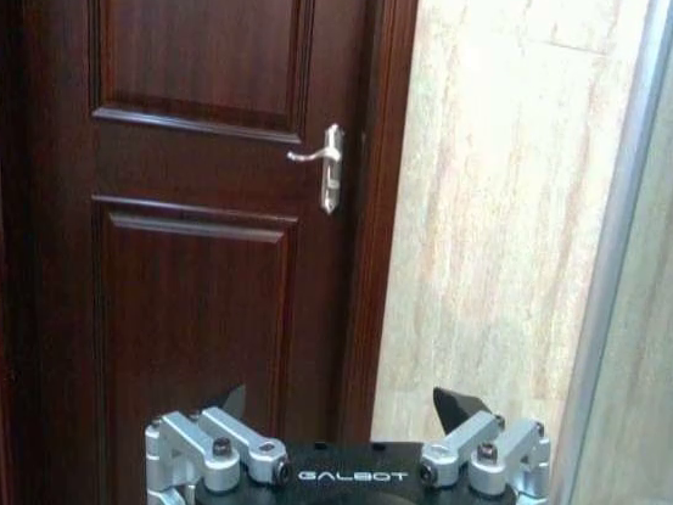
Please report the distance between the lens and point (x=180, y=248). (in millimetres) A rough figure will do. Around 870 mm.
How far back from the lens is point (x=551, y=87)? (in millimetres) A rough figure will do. Around 853 mm.
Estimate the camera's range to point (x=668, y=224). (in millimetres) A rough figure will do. Around 832 mm.
